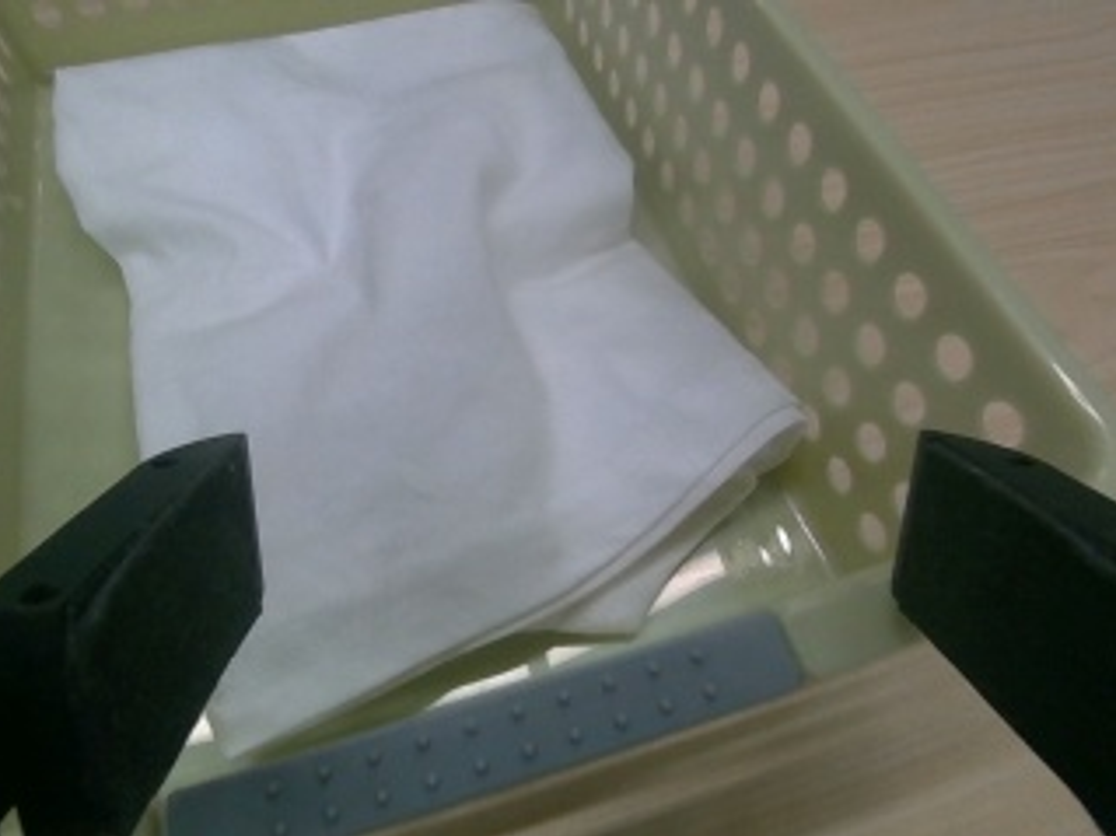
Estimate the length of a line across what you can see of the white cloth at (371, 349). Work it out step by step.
Real span: about 14.8 cm
Opposite edges: (139, 414), (661, 270)
Span in pixels = sqrt((661 - 139)^2 + (414 - 270)^2) = 541 px
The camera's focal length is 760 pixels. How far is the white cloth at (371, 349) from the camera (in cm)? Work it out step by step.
Distance = focal length * real span / span in pixels = 760 * 14.8 / 541 = 20.8 cm
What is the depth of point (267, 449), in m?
0.175
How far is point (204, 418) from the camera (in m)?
0.183
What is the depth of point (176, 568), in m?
0.075
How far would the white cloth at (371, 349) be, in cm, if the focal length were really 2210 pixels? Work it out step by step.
Distance = focal length * real span / span in pixels = 2210 * 14.8 / 541 = 60.5 cm
